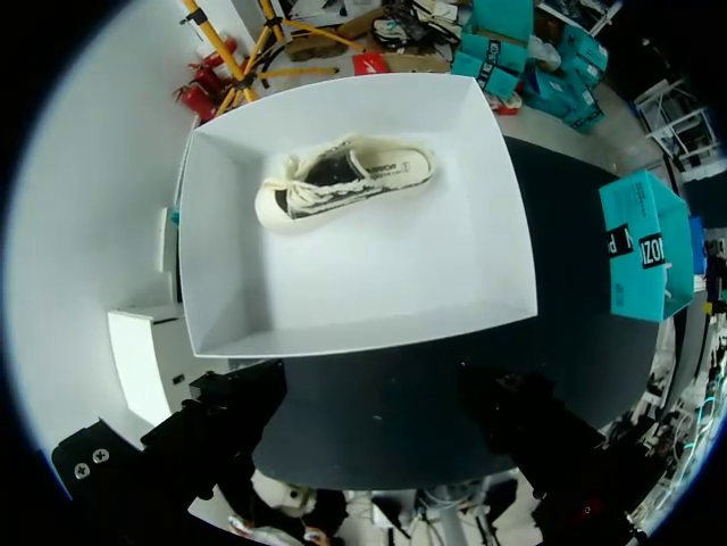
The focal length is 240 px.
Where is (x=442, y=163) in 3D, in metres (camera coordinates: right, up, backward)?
(0.114, 0.182, -0.334)

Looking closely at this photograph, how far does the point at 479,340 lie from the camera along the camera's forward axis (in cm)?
34.1

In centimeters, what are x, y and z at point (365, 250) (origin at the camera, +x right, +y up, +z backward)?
(-0.7, 4.0, -33.8)

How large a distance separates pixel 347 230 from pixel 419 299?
0.143 meters

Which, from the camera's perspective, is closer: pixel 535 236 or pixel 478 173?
pixel 478 173

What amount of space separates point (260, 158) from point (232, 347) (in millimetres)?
295

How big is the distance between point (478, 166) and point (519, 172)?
14.8 centimetres

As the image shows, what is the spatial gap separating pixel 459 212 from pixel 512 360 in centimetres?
26.2

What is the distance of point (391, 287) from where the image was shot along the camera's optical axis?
13.32 inches

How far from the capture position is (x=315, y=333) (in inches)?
11.55

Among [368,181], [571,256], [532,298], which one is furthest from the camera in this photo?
[571,256]

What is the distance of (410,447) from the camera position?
13.54 inches

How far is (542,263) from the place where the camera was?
1.108 feet

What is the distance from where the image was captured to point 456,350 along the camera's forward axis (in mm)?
341

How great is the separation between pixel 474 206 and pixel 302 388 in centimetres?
37.7

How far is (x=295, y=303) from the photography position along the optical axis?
33.9 cm

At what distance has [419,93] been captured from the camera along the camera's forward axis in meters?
0.233

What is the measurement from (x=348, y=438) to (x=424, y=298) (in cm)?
27.0

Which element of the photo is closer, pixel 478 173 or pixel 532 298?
pixel 532 298

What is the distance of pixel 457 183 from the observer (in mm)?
329

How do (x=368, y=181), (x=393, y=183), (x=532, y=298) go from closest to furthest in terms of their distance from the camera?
(x=532, y=298), (x=368, y=181), (x=393, y=183)

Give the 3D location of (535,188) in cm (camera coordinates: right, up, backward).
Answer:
(30.0, 16.5, -33.6)

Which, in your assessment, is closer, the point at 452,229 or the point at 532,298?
the point at 532,298
